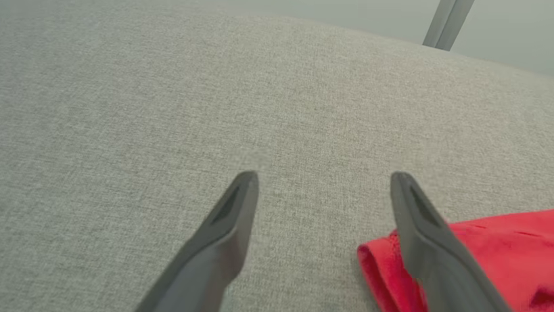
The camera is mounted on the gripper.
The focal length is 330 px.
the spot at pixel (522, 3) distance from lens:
60.3 centimetres.
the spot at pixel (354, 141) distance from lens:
21.6 centimetres.
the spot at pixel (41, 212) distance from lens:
16.1 centimetres.
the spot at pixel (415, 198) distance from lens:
9.3 centimetres.
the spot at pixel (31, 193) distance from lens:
16.7 centimetres.
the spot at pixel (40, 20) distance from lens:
29.0 centimetres.
